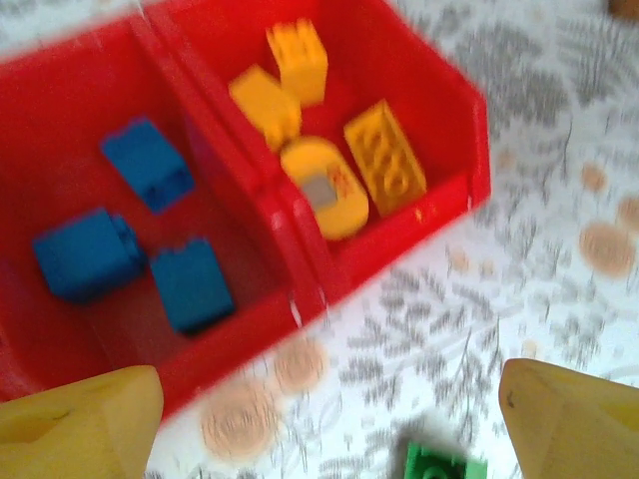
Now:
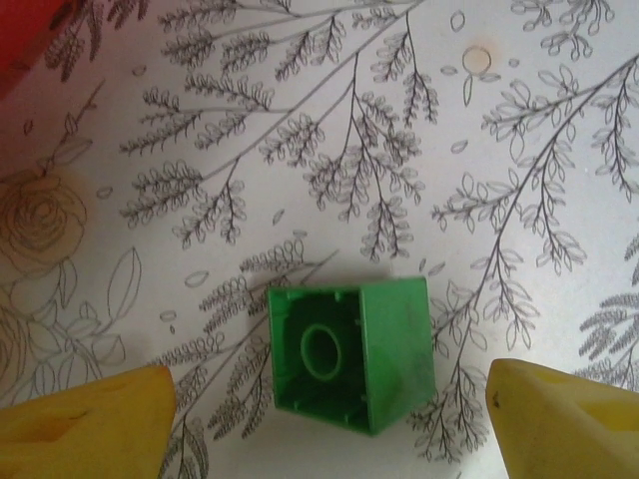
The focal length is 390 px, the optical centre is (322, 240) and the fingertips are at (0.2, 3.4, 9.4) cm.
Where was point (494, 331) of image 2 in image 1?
out of view
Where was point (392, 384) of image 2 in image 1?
out of view
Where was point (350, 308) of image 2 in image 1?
[455, 470]
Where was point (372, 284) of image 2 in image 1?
[470, 463]
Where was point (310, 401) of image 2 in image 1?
out of view
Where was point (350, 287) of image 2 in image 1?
[462, 461]
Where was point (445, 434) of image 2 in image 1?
out of view
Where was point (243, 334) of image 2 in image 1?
[383, 464]
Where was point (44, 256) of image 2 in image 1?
[296, 386]
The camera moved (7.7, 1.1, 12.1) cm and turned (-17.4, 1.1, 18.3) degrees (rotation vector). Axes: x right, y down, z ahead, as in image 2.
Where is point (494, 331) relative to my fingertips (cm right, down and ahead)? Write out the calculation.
In image 1: out of view, so can't triangulate
Depth by eye ≈ 11.4 cm
Right of the camera = (x − centre x) × depth / focal length = (494 − 322) × 11.4 / 390 = 5.0 cm
Down from the camera = (y − centre y) × depth / focal length = (331 − 240) × 11.4 / 390 = 2.7 cm
Offset = (right, down, depth) − fingertips = (5.0, 2.7, 11.4) − (0.2, 3.4, 9.4) = (4.8, -0.7, 2.0) cm
Would closing now pinch that exact spot? no
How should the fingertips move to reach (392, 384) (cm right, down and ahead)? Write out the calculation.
In image 1: out of view, so can't triangulate
Depth by eye ≈ 8.7 cm
Right of the camera = (x − centre x) × depth / focal length = (392 − 322) × 8.7 / 390 = 1.6 cm
Down from the camera = (y − centre y) × depth / focal length = (384 − 240) × 8.7 / 390 = 3.2 cm
Offset = (right, down, depth) − fingertips = (1.6, 3.2, 8.7) − (0.2, 3.4, 9.4) = (1.4, -0.2, -0.7) cm
Would closing now pinch that exact spot? yes
